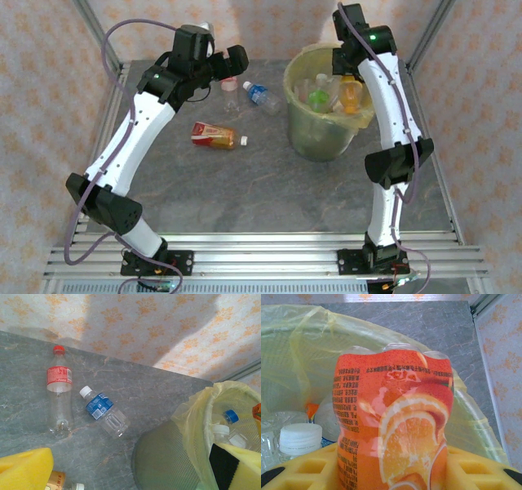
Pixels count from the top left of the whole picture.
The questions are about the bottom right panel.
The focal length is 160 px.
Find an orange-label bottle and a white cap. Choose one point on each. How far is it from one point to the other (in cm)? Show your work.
Orange-label bottle: at (393, 416), depth ≈ 5.9 cm
White cap: at (300, 437), depth ≈ 12.9 cm
Gap across the image ≈ 8.1 cm
Depth gap = 12.9 − 5.9 = 7.0 cm
Total distance = √(gap across the image² + depth gap²) = √(8.1² + 7.0²) = 10.7 cm
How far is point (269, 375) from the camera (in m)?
0.136
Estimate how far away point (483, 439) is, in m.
0.110
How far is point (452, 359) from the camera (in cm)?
43.4
